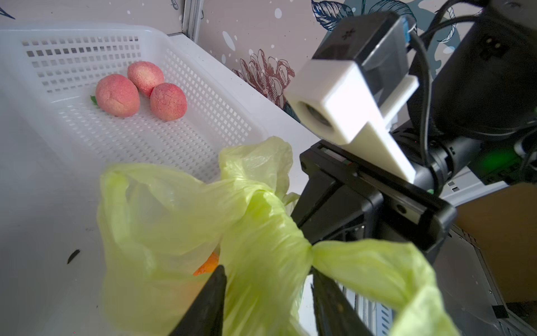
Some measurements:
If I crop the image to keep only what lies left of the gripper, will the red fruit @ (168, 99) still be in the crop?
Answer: yes
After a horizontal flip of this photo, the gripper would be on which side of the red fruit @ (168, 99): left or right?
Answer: left
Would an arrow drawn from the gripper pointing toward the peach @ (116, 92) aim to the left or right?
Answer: left
